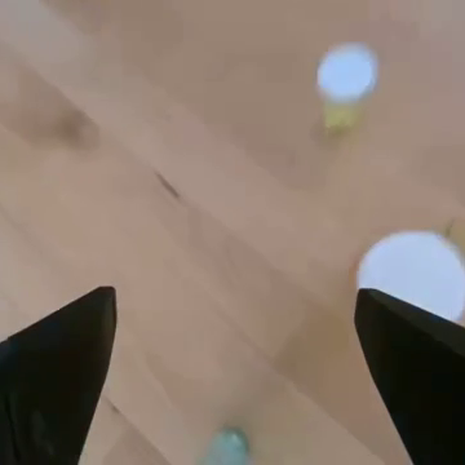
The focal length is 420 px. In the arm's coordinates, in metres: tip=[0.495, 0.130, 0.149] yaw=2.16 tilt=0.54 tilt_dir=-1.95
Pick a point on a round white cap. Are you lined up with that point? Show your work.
Round white cap: pixel (412, 265)
Where the gripper would land: (299, 279)
Offset right in the image ≈ 0.056 m
Offset up in the image ≈ 0.010 m
Image right, in the arm's axes = (cos(yaw), sin(yaw)) = (cos(2.16), sin(2.16)) = (-0.556, 0.831)
Image up, in the arm's axes = (-sin(yaw), cos(yaw)) = (-0.831, -0.556)
Move = offset right · image right + offset up · image up = 0.056 · (-0.556, 0.831) + 0.010 · (-0.831, -0.556) = (-0.039, 0.041) m
New position = tip + move = (0.495, 0.130) + (-0.039, 0.041) = (0.456, 0.171) m
Length of the move = √((-0.039)² + 0.041²) = 0.057 m
Lined up (within 0.02 m)? 0.057 ≥ 0.02, so no
